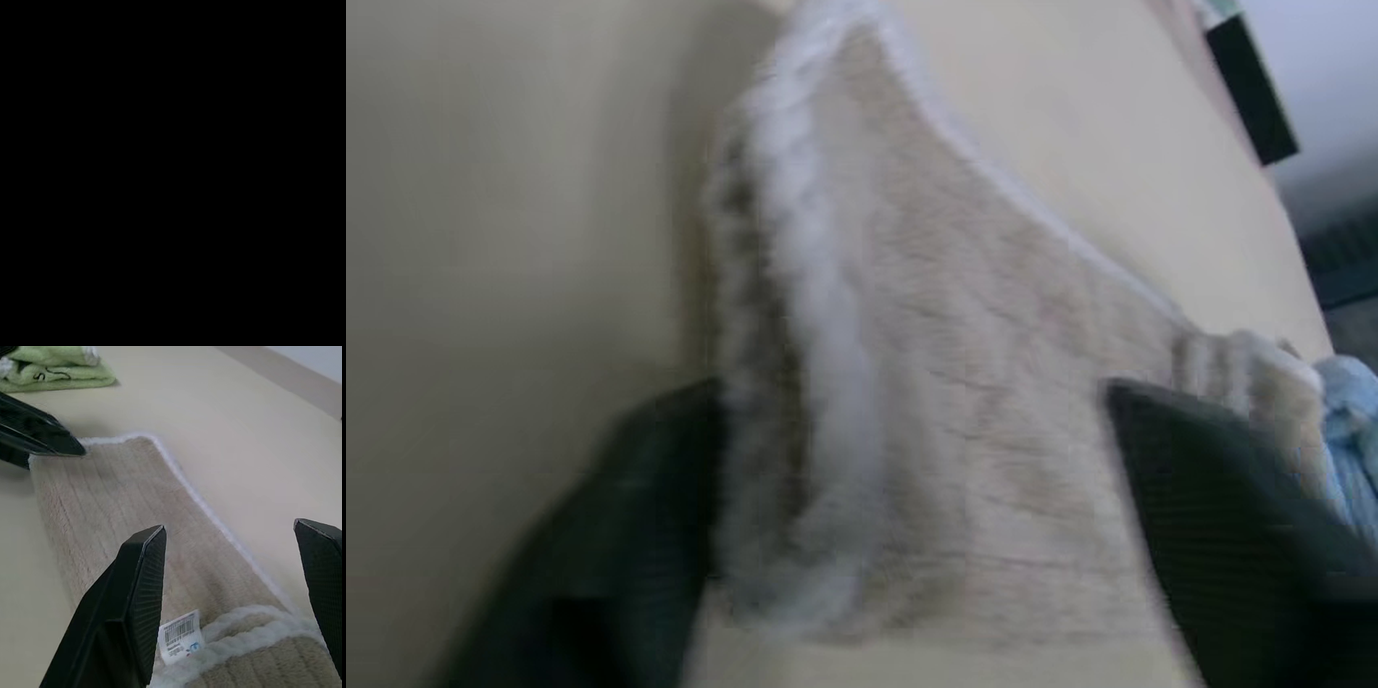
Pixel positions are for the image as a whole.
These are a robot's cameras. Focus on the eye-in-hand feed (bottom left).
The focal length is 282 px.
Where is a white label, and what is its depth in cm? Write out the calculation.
Location: (177, 634)
Opposite edges: (159, 648), (200, 628)
Apparent span = √((200 - 159)² + (648 - 628)²) = 46 px
Real span ≈ 2.3 cm
Depth = focal length × real span / apparent span = 282 × 2.3 / 46 = 14.1 cm
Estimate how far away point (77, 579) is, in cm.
17.2
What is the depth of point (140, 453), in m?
0.274
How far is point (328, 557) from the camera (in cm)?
7.6
